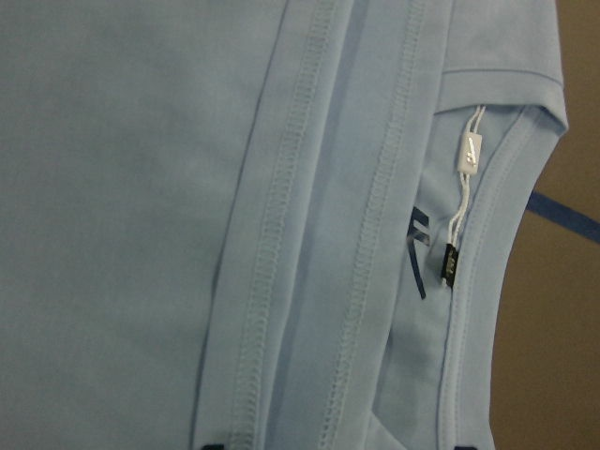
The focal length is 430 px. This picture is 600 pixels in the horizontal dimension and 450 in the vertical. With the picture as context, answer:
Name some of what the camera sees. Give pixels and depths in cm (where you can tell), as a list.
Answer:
- ribbed collar (480, 272): 18.5 cm
- string (471, 151)

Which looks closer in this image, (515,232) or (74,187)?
(74,187)

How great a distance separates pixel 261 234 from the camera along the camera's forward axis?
0.529 feet

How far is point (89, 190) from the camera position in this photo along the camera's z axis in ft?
0.484

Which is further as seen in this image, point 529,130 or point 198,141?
point 529,130

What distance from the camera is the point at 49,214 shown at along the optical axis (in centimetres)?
14.3

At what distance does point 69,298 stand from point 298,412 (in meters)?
0.088

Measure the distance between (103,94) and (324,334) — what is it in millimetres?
118

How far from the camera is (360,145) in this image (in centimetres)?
17.6

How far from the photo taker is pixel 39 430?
5.31 inches

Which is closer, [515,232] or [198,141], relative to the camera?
[198,141]

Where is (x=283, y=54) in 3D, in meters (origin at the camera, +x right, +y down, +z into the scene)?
(-0.007, -0.067, 0.172)

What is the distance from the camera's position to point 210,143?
0.160 meters

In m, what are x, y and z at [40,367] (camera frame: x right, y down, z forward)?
(-0.083, 0.046, 0.137)

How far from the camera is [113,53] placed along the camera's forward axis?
155mm

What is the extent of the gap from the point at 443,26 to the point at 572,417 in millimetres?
181

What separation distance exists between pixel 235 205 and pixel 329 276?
0.045m

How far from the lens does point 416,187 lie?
0.179m
